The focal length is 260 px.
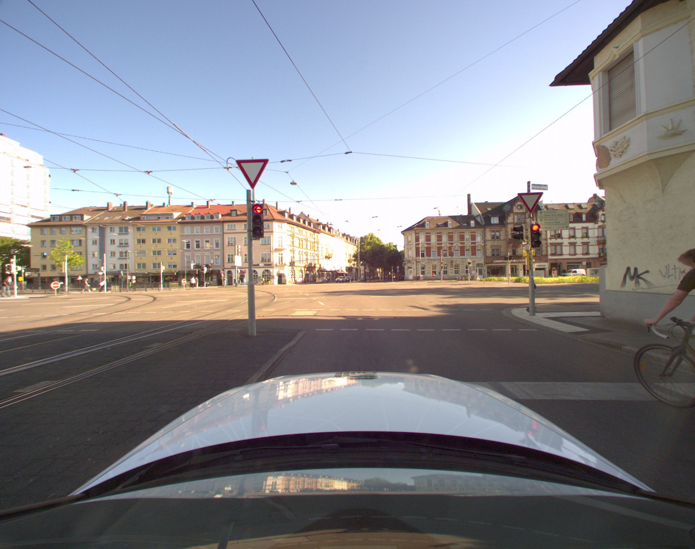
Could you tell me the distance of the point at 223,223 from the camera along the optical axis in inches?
2295

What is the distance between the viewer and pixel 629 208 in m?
6.89

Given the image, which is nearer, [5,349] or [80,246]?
[5,349]

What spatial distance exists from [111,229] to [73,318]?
67.0m

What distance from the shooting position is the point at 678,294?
2.77m

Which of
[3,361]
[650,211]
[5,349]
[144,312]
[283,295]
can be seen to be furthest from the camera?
[283,295]

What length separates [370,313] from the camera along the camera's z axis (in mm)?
9684

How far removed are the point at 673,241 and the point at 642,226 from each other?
788mm

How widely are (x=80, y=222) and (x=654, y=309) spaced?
8704 cm

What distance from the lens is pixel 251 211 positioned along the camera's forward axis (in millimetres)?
6443

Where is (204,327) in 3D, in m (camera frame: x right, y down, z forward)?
(-4.22, 1.54, 7.40)

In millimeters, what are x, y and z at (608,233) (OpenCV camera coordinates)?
(7361, -1107, 7484)

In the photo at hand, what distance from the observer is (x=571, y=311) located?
9124 millimetres

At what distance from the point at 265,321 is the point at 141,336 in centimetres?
305

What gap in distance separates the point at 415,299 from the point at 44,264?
281 ft

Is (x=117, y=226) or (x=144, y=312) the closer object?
(x=144, y=312)

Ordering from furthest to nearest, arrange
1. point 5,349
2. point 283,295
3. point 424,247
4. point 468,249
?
1. point 468,249
2. point 424,247
3. point 283,295
4. point 5,349

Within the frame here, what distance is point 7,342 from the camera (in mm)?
6141

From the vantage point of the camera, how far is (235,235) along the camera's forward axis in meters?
58.2

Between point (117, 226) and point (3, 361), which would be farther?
point (117, 226)

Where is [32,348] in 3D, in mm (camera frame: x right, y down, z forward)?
(-6458, 1516, 5256)

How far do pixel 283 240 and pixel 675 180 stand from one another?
58242mm

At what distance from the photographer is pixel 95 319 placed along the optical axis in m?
9.51
